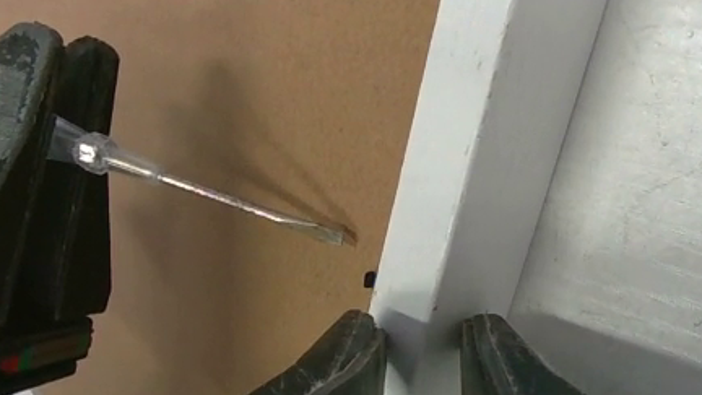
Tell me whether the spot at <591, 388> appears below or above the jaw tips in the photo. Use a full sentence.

In the photo, the spot at <591, 388> is below the jaw tips.

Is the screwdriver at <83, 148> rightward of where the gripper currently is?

no

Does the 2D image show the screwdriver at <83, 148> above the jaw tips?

Yes.

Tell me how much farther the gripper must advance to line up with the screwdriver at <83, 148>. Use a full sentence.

In the pointing direction, the distance still to close between the jaws and the screwdriver at <83, 148> is 5.5 cm.

